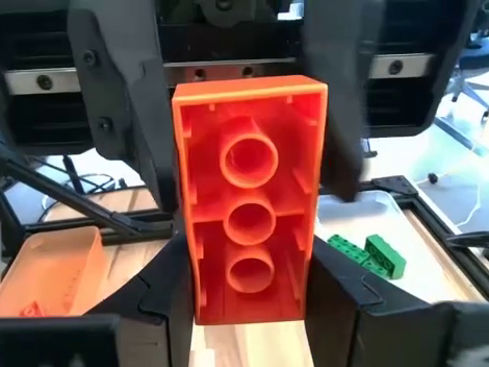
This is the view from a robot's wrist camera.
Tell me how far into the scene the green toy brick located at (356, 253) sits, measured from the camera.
50.8 centimetres
